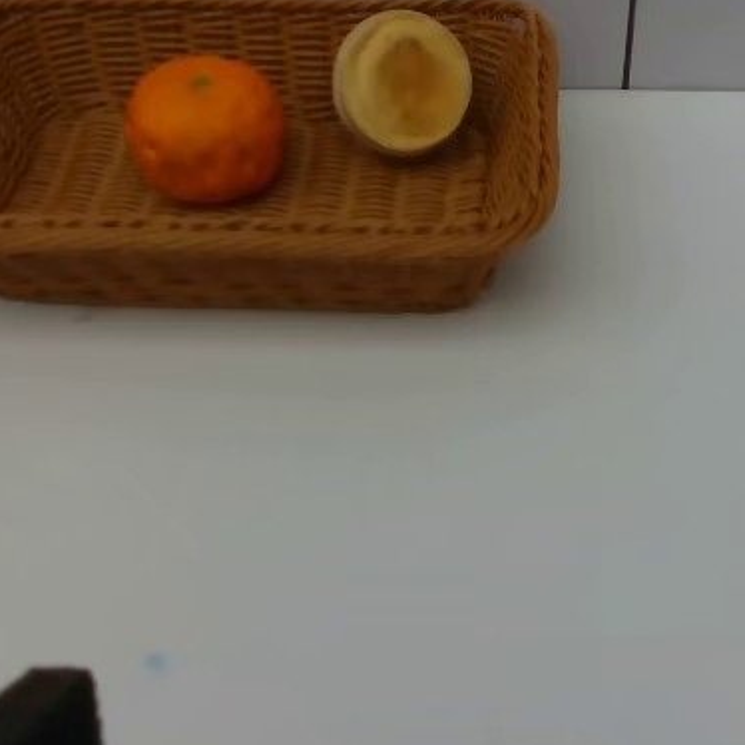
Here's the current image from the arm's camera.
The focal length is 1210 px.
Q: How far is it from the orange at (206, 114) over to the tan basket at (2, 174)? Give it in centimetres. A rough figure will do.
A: 12 centimetres
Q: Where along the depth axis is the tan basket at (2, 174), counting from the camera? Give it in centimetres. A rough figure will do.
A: 61 centimetres
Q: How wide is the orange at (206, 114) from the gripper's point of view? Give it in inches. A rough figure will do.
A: 3 inches
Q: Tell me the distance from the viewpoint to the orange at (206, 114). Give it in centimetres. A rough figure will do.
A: 57 centimetres
